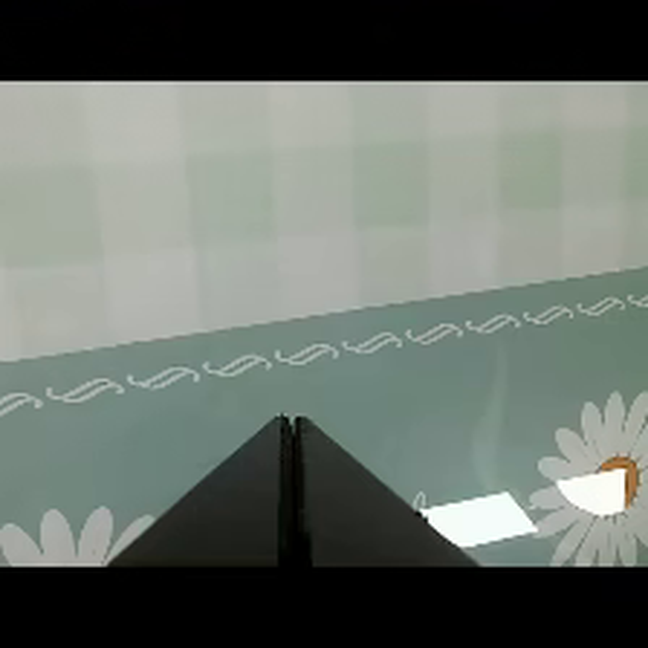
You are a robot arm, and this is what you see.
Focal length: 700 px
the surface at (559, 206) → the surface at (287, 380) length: 0.17m
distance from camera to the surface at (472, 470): 0.39m
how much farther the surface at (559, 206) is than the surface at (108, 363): 0.06m
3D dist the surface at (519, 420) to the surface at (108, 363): 0.23m
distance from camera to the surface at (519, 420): 0.40m
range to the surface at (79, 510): 0.32m
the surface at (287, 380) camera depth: 0.34m
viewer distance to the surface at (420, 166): 0.34m
